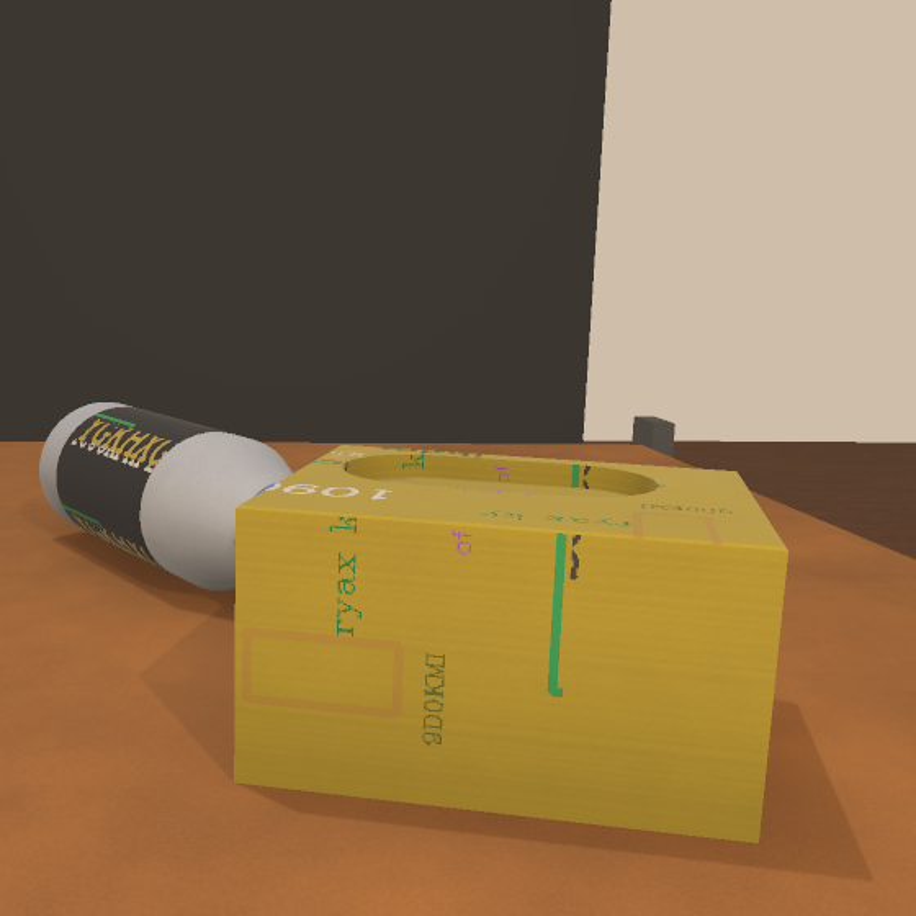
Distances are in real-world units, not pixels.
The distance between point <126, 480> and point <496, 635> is 6.6 inches.
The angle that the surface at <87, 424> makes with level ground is 36°.
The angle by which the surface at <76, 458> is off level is 68°.
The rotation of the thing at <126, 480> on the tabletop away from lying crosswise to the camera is 48°.
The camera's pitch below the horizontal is 10°.
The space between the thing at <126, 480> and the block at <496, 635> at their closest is 0.7 inches.
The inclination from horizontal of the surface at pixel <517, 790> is 90°.
